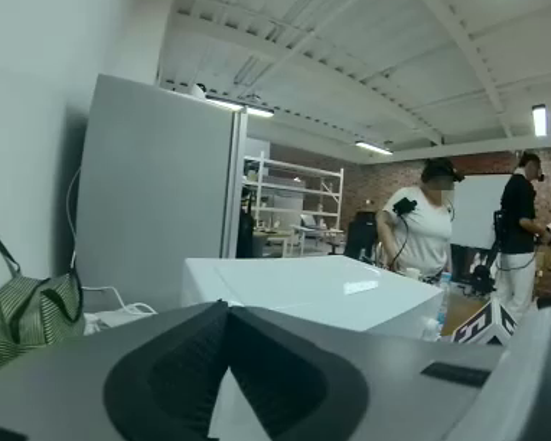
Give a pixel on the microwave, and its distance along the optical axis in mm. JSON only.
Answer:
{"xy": [315, 288], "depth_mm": 393}

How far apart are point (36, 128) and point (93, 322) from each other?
1.953ft

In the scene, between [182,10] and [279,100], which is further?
[279,100]

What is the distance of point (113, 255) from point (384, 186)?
5450 millimetres

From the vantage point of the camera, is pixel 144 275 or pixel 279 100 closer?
pixel 144 275

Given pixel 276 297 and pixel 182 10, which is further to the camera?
pixel 182 10

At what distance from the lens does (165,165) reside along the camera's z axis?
635 mm

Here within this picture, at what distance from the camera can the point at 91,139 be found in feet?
1.540

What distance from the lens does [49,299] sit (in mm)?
286

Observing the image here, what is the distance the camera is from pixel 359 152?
5.300 meters

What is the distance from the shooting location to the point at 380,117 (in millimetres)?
3899

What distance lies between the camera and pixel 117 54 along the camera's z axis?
2.855 feet

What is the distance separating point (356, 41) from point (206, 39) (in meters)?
1.694

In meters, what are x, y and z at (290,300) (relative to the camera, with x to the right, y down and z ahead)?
(0.025, 0.122, 0.333)

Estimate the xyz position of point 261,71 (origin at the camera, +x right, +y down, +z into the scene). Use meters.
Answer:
(-0.113, -2.129, 2.695)

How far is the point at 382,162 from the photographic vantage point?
16.446 feet

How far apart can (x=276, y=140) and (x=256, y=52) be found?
2.295 meters

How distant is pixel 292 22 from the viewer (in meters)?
1.741
